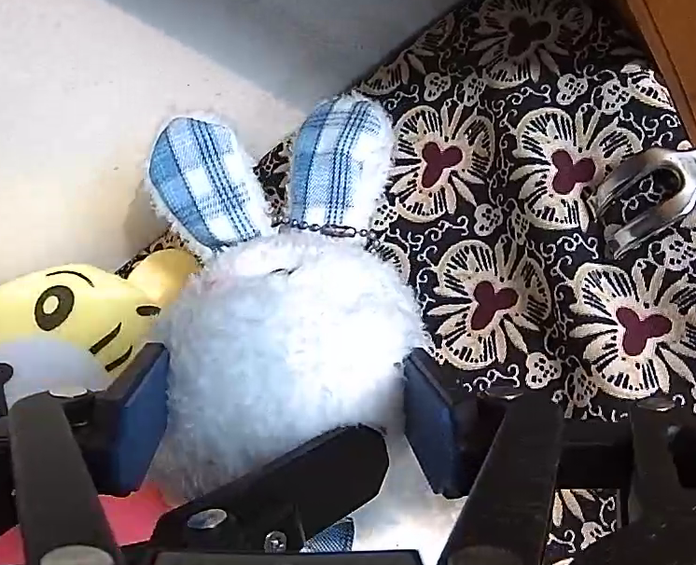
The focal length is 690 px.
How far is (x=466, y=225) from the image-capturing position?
9.07 inches

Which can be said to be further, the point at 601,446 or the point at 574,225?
the point at 574,225

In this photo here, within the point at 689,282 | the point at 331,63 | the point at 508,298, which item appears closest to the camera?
the point at 689,282

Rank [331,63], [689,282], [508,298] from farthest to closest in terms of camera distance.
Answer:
1. [331,63]
2. [508,298]
3. [689,282]

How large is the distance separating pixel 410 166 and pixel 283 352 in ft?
0.43

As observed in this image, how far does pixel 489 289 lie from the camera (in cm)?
22.1

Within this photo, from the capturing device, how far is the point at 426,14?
257 mm

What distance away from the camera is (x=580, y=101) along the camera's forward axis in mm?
208

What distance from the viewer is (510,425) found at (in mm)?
90

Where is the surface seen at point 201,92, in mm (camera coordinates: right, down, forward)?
(-60, -77, 273)

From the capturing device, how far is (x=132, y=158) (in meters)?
0.29

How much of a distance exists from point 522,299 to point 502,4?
0.348 feet

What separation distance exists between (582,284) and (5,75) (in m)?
0.21

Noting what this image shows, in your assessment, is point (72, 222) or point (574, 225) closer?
point (574, 225)

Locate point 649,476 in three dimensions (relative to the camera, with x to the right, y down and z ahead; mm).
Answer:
(34, 23, 72)

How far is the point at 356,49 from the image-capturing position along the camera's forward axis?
0.27m

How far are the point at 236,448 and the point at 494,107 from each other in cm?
14.7

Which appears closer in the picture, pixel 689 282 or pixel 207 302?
pixel 207 302

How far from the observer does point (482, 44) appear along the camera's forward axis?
23.3 cm

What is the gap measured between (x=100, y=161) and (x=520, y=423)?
0.25 meters

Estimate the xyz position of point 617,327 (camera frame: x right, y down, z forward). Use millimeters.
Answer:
(75, 14, 185)

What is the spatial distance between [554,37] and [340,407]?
0.508 feet

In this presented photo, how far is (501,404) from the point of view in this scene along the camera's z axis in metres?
0.10
